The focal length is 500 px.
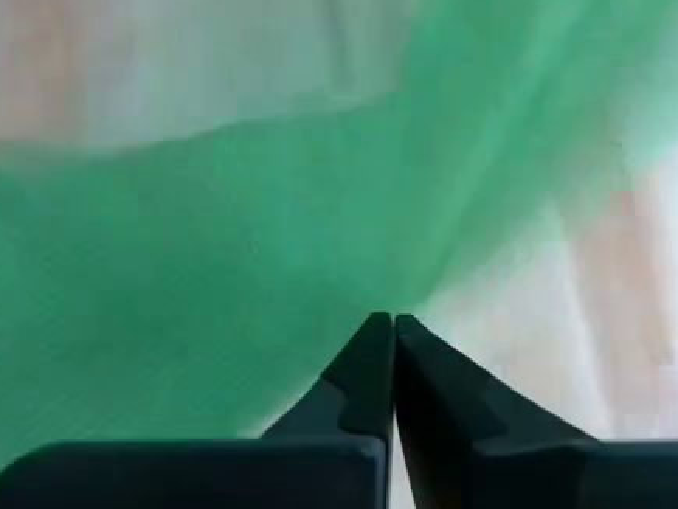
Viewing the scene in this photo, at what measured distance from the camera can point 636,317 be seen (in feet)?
0.511

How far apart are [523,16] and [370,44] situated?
0.190 feet

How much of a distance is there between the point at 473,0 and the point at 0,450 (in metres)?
0.196

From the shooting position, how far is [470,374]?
0.248 feet

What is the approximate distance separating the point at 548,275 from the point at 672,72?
9.4cm

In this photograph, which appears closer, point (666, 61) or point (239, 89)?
point (239, 89)

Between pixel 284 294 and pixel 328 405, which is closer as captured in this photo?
pixel 328 405

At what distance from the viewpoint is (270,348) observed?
0.139 m

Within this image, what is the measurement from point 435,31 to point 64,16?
118mm

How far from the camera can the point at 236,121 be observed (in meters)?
0.152

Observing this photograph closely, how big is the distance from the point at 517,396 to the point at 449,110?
0.114 metres

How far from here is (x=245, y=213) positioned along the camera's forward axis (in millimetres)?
146

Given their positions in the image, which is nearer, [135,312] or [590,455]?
[590,455]

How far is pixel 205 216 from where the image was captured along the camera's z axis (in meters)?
0.145

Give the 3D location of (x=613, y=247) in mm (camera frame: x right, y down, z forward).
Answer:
(89, -2, 160)

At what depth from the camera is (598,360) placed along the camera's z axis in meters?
0.151

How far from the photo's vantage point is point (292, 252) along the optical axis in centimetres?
14.5

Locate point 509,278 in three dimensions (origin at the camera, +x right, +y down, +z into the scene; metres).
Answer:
(0.052, 0.007, 0.153)

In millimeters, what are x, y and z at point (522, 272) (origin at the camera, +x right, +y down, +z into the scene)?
(56, 5, 154)

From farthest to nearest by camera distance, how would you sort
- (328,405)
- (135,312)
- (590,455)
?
(135,312), (328,405), (590,455)

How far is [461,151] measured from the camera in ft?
0.523

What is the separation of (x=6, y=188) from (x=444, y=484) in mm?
137

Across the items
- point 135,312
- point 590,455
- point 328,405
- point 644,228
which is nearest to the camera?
point 590,455
